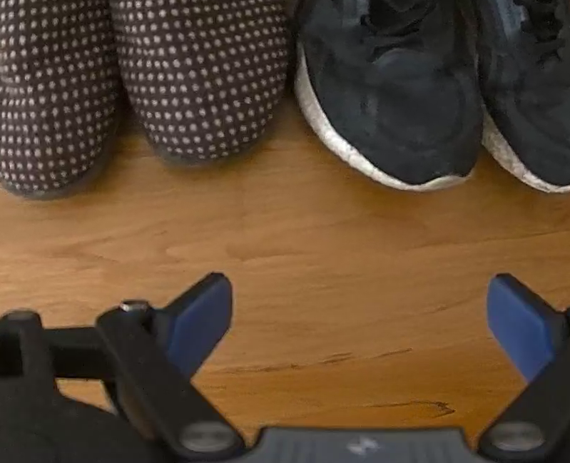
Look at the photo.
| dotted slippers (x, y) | [127, 10] |
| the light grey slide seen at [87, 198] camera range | not in this picture |
